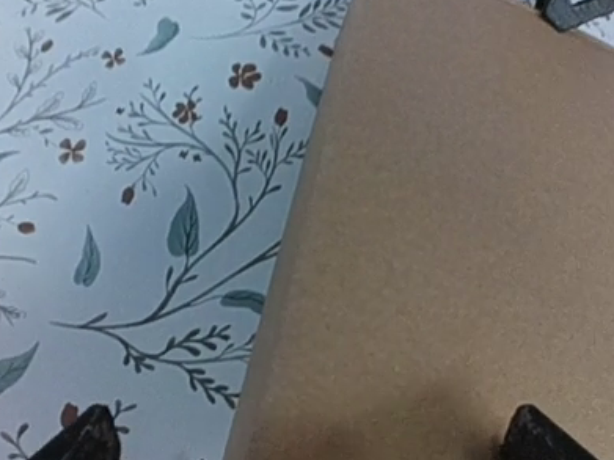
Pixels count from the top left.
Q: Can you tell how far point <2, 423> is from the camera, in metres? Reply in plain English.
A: 0.193 meters.
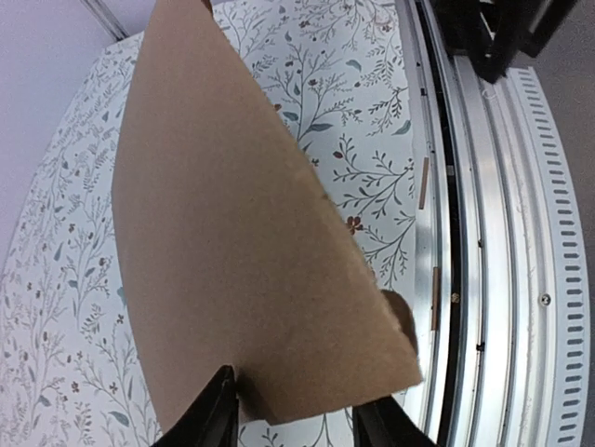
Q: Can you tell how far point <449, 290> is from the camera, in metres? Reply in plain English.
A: 0.257 meters.
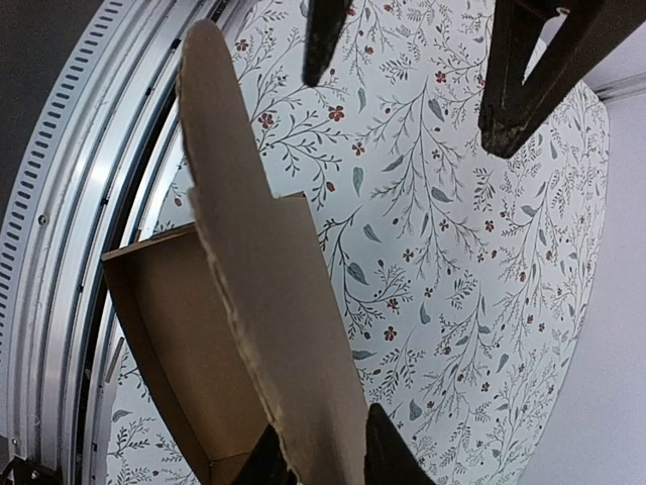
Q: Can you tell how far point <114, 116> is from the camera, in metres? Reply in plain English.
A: 0.288 meters.
